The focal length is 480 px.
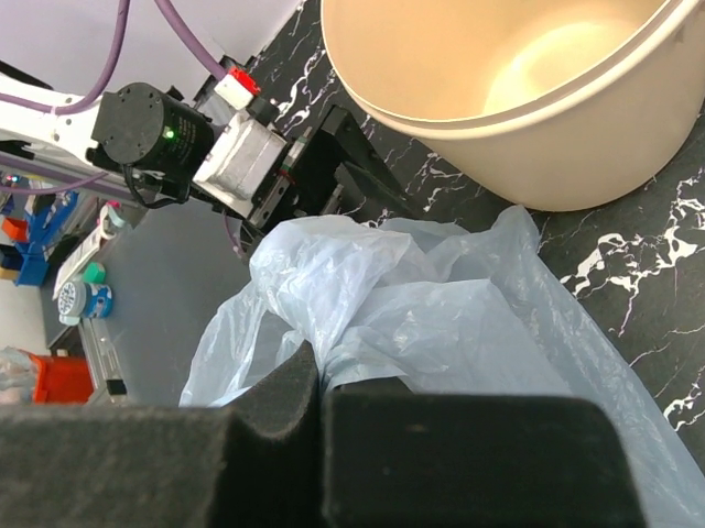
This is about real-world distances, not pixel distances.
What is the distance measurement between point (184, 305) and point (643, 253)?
63.9 centimetres

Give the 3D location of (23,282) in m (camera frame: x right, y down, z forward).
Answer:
(-1.655, 0.092, 2.416)

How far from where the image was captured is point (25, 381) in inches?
73.10

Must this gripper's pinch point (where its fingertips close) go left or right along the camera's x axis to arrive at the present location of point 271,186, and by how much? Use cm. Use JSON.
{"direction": "left", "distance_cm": 5.0}

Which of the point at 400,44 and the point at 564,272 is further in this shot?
the point at 564,272

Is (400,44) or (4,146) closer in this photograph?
(400,44)

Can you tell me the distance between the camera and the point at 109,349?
2.878 ft

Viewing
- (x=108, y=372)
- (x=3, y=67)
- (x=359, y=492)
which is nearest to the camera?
(x=359, y=492)

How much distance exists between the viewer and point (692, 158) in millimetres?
395

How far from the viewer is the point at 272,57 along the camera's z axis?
2.435 feet

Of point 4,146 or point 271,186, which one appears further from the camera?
point 4,146

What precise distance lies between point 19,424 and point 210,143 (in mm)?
341

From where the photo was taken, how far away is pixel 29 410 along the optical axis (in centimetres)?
3.3

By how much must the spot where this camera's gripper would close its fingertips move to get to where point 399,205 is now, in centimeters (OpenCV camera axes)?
(4.2, -6.6, 22.9)

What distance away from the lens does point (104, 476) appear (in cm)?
3.0

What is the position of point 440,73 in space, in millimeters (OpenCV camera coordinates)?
(81, -176, 438)

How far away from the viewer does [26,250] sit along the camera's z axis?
7.681 ft

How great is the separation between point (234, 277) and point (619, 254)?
50.5 cm

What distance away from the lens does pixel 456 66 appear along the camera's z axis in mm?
458

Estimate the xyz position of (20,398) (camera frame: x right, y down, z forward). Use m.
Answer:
(-1.269, 0.516, 1.827)

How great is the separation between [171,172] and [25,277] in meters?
2.559

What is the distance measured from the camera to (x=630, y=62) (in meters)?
0.215

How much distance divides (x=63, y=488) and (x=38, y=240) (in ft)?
3.907

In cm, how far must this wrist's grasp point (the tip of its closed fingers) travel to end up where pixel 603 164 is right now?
25.7

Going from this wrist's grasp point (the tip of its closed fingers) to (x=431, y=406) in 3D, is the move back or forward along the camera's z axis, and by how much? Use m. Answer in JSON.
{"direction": "back", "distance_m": 0.115}

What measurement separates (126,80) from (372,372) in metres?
0.813

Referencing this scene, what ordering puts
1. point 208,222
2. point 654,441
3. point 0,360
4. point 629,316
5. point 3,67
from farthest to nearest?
point 0,360, point 208,222, point 3,67, point 629,316, point 654,441
